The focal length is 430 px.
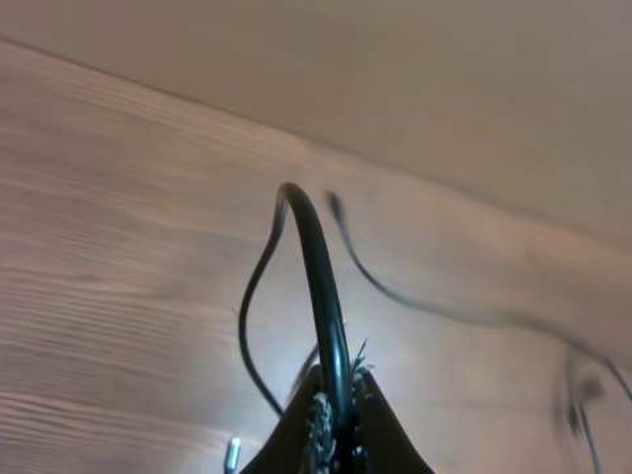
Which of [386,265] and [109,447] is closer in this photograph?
[109,447]

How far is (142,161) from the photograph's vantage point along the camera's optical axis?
53.0 cm

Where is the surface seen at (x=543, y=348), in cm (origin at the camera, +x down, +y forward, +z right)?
(15.5, 57.1, 31.7)

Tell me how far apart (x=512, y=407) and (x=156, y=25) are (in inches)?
24.48

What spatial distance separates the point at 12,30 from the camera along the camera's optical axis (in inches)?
20.72

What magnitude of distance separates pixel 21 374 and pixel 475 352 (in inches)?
19.93

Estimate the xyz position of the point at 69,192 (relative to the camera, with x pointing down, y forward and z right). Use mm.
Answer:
(-49, 498, -276)

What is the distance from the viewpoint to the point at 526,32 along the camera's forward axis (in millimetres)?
388

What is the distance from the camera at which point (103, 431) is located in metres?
0.43

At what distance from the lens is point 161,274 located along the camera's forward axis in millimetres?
489

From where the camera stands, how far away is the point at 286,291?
515mm

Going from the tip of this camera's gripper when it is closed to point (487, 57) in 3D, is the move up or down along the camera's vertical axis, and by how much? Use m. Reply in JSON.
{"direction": "up", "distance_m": 0.217}

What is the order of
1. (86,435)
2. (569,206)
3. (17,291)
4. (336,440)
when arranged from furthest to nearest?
1. (569,206)
2. (17,291)
3. (86,435)
4. (336,440)

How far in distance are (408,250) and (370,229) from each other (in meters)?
0.06

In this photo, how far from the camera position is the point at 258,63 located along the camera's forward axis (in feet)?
1.61

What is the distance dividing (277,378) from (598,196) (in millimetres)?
506

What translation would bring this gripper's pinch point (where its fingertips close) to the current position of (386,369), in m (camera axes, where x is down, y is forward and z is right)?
(0.126, 0.415, 0.079)

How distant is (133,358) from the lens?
1.489ft

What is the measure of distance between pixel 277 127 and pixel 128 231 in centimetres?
23.2

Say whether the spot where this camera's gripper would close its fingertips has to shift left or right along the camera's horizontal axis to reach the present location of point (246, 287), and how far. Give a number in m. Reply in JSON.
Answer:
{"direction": "left", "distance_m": 0.086}

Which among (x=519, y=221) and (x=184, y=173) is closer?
(x=184, y=173)

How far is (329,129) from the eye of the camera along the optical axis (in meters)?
0.57

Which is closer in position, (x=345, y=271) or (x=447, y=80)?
(x=447, y=80)

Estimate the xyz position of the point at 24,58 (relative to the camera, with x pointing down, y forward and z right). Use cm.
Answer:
(-21.6, 54.1, -35.2)

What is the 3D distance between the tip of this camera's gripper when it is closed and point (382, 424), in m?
0.03

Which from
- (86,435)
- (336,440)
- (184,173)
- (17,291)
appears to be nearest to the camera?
(336,440)

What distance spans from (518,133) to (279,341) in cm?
38.0
